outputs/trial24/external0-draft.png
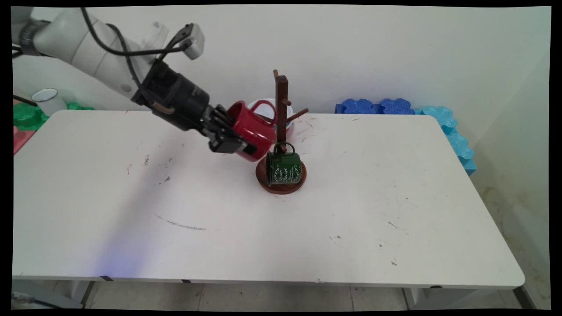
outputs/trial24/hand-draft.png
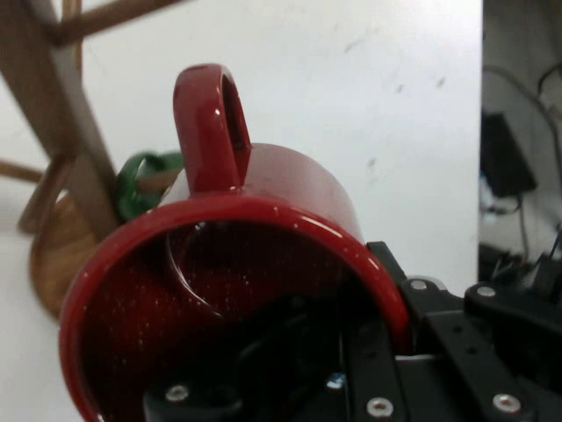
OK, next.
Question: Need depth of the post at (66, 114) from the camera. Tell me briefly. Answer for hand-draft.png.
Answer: I'd say 23.1 centimeters.

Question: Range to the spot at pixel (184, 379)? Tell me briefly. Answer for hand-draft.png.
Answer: Roughly 11.3 centimeters from the viewpoint.

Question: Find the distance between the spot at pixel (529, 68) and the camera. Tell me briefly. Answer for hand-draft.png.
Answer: 122.6 centimeters, roughly.

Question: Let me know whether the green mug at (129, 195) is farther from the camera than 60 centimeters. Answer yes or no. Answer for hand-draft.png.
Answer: no

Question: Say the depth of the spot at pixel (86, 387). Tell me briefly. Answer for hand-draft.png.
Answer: About 14.5 centimeters.

